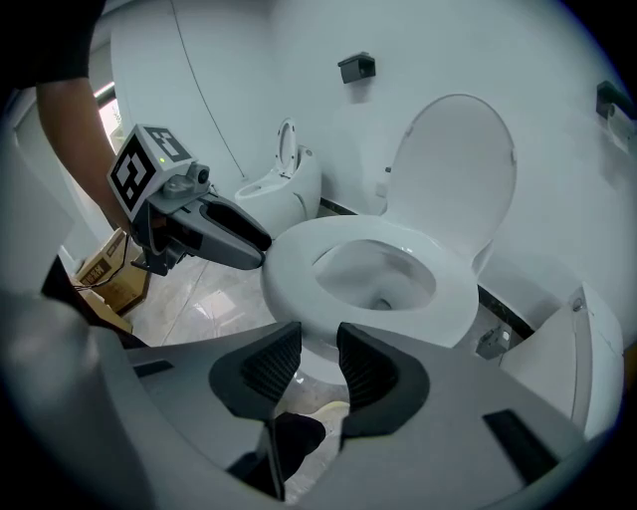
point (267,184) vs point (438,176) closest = point (438,176)
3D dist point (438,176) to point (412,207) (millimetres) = 119
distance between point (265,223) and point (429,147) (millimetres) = 969
